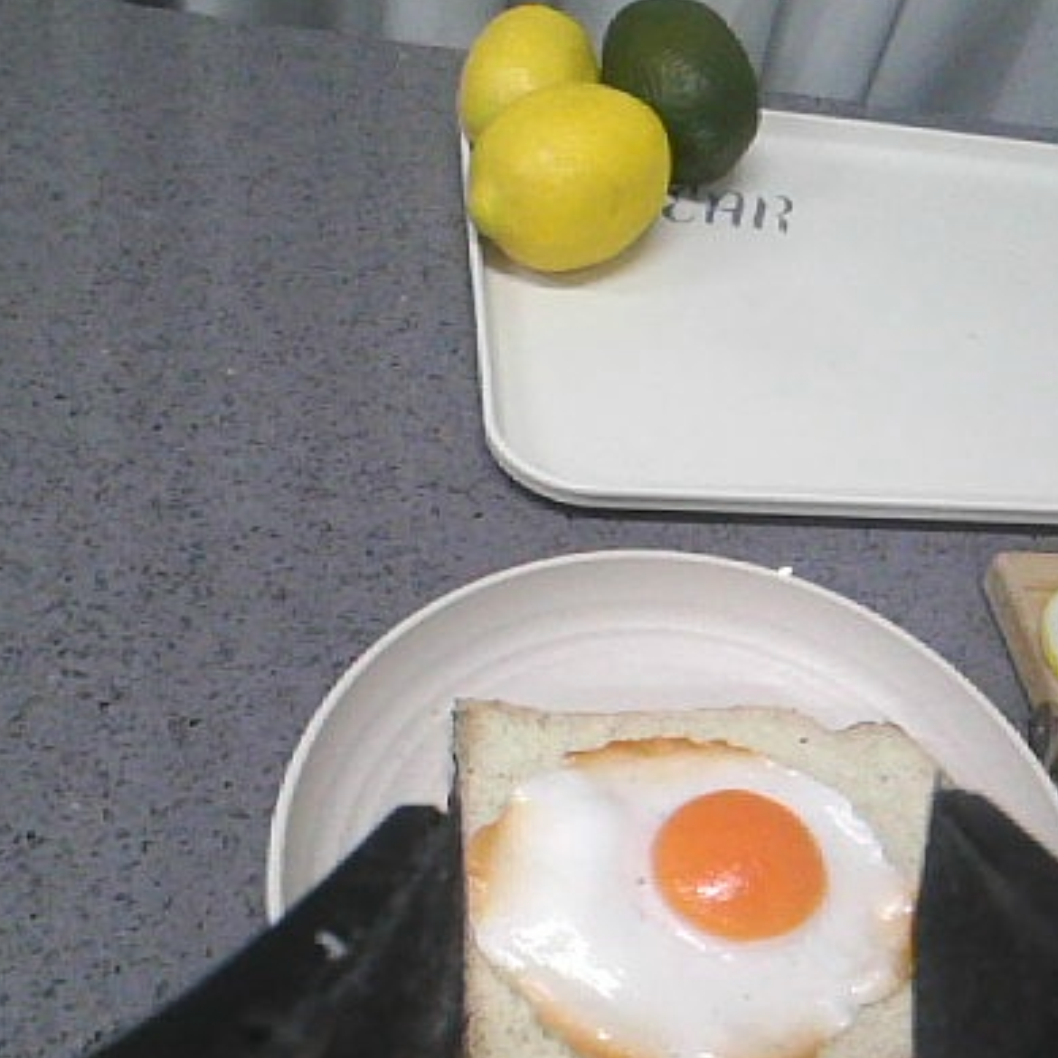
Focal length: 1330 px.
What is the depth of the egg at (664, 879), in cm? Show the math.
Real size: about 8.8 cm
Endpoints: (559, 768), (820, 1044)
Size in pixels = sqrt((820 - 559)^2 + (1044 - 768)^2) = 380 px
Distance = focal length * real size / size in pixels = 1330 * 8.8 / 380 = 30.8 cm
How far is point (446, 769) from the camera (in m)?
0.344
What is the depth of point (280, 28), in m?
0.610
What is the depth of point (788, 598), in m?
0.386
